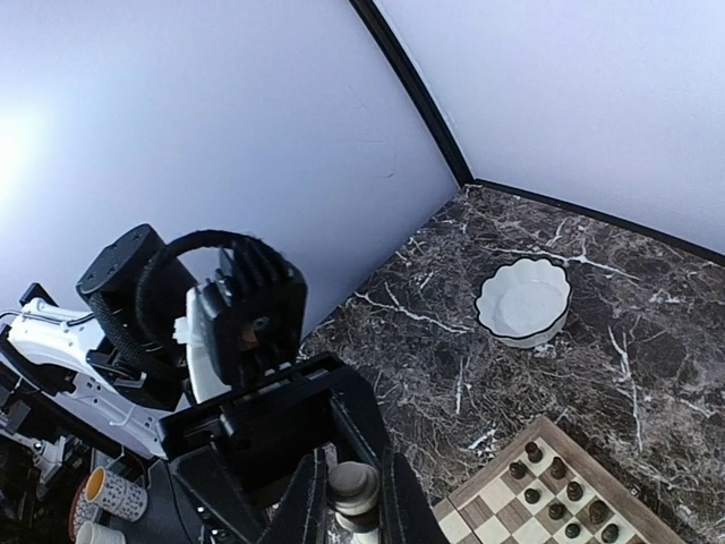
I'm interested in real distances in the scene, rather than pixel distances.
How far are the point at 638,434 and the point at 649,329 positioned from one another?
0.139 metres

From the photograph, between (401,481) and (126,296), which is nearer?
(401,481)

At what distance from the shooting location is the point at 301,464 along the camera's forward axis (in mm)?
83

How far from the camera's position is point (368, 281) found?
782 mm

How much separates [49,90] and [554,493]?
2.927ft

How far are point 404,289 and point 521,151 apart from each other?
1.110 feet

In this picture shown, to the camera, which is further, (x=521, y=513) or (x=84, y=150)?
(x=84, y=150)

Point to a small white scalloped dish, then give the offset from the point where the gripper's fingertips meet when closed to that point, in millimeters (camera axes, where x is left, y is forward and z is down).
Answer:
(523,300), offset (-249, 432, -12)

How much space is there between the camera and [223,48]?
56.9 cm

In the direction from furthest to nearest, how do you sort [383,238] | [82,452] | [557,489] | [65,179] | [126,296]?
[82,452]
[383,238]
[65,179]
[557,489]
[126,296]

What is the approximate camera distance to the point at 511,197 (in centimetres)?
70.6

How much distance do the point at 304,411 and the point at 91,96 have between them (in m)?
0.633

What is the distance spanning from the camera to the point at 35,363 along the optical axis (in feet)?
1.118

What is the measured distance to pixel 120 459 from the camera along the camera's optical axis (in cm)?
72.4

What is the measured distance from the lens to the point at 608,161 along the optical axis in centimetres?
48.2

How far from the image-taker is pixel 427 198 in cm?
86.5

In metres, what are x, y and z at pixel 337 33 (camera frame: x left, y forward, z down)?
(0.028, 0.645, -0.456)

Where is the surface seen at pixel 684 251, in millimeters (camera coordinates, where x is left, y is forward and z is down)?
(-470, 409, -31)
